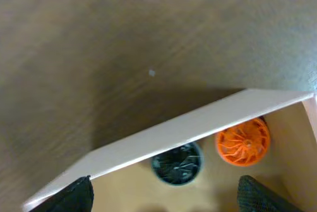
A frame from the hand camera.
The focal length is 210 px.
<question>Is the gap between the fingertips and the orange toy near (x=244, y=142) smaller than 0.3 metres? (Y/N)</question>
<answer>Y</answer>
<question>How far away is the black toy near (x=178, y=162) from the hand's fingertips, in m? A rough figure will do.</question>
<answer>0.11 metres</answer>
